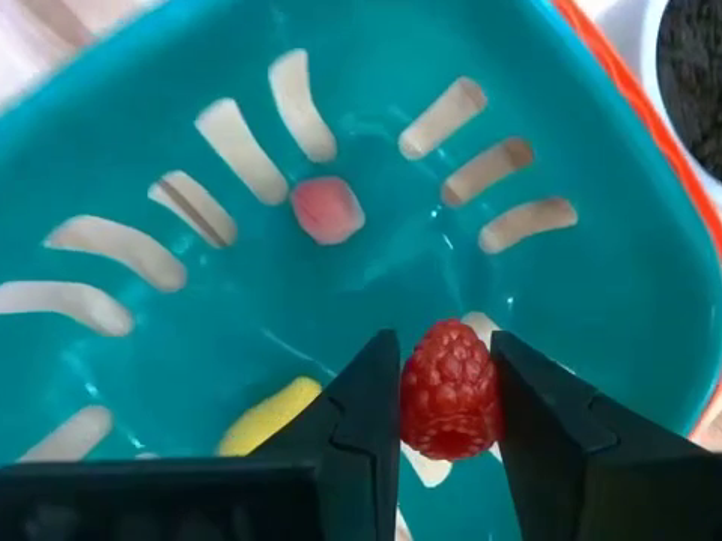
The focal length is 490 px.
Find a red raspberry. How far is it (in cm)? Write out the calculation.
Location: (450, 394)
Opposite edges: (450, 319), (450, 462)
Size in the image = 462 - 319 = 143 px
True size ≈ 2.8 cm
Depth = focal length · true size / size in the image = 490 · 2.8 / 143 = 9.6 cm
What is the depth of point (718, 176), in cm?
16.9
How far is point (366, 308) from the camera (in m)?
0.213
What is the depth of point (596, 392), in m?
0.076
